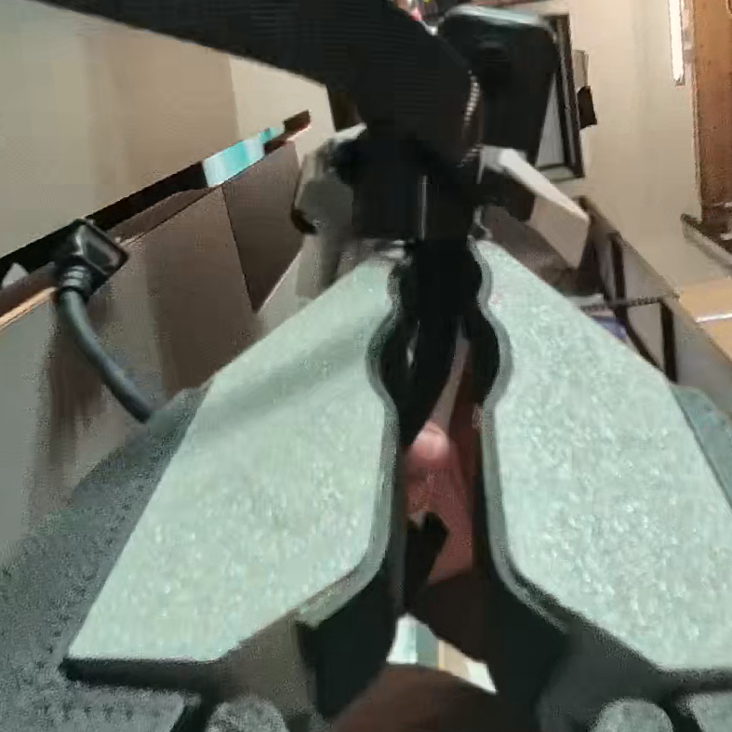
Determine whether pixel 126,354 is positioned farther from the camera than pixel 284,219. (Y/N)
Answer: N
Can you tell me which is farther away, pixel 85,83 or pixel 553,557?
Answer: pixel 85,83
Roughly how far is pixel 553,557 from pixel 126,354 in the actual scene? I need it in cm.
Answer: 29.9
